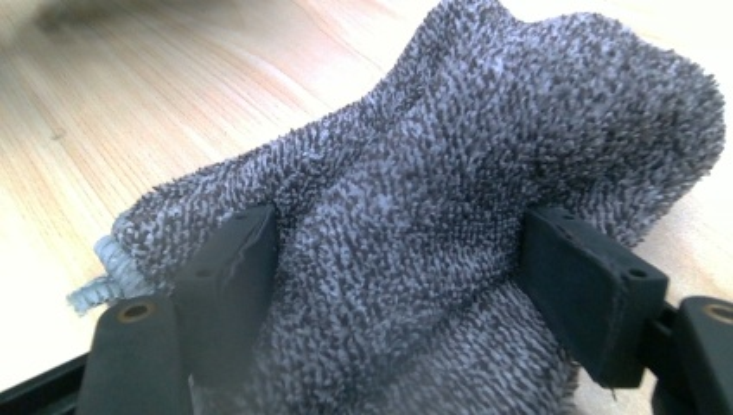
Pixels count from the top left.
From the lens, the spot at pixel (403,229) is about 3.3 inches away.
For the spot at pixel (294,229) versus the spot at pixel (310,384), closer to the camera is the spot at pixel (310,384).
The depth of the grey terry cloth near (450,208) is 3.3 inches.
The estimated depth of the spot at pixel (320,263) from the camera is 3.3 inches.
